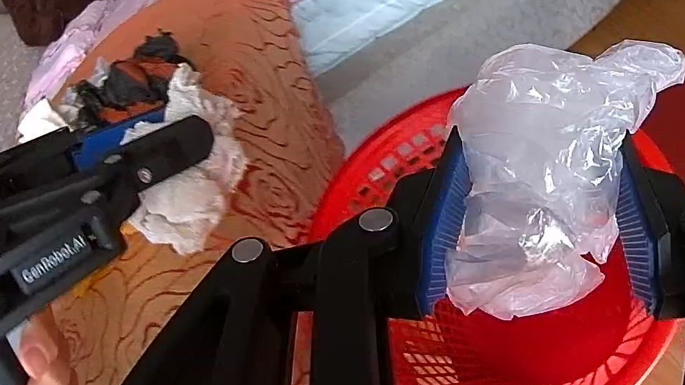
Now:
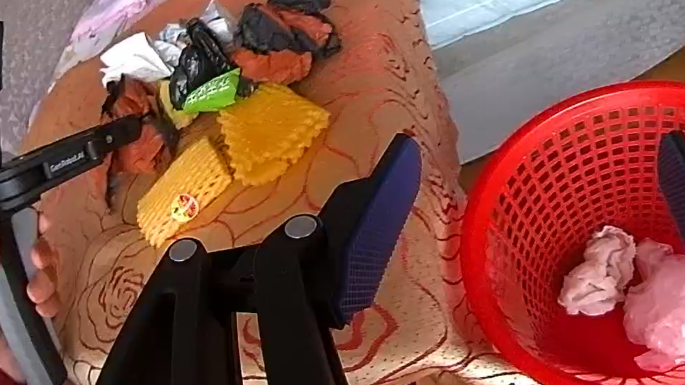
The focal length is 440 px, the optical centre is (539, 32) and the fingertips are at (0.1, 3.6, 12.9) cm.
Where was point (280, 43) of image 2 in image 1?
[136, 97]
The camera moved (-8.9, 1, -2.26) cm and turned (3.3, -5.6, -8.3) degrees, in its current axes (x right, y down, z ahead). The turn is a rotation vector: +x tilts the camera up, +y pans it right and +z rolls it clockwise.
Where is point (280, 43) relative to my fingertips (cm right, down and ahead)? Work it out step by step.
Same point in image 1: (136, 97)
Lens distortion: too large to triangulate
Depth by eye ≈ 24.5 cm
Right of the camera ≈ -16.5 cm
Down from the camera ≈ 0.7 cm
From the fingertips = (right, down, depth) − fingertips = (-16.5, 0.7, 24.5) − (0.1, 3.6, 12.9) = (-16.6, -2.9, 11.6) cm
Between the fingers? no
